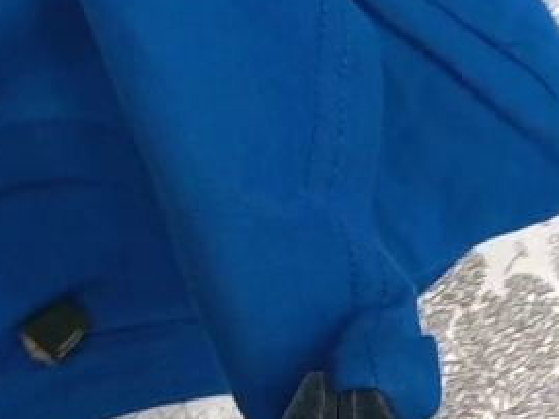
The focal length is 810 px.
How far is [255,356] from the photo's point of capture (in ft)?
0.524

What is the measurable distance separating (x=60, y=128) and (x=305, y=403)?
0.137m

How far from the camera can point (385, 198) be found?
0.230 meters

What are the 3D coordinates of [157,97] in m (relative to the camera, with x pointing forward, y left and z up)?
(0.178, 0.026, 0.024)

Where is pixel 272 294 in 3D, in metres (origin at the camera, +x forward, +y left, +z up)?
(0.163, 0.001, -0.017)

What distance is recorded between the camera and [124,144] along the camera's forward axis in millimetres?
232

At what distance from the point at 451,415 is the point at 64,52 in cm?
16.9

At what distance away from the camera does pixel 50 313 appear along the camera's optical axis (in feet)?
0.765

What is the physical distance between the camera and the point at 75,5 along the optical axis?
22.4 cm

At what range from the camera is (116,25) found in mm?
185

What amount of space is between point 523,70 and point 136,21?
0.109 m

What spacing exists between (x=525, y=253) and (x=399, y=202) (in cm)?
6.6

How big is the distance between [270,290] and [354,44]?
3.11 inches

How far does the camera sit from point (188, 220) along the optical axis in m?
0.171

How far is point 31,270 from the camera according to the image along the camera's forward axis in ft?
0.764

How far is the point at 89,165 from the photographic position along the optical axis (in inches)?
9.13

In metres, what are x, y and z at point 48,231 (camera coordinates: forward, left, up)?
(0.232, 0.064, -0.007)

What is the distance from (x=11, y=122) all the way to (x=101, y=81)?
0.026 meters
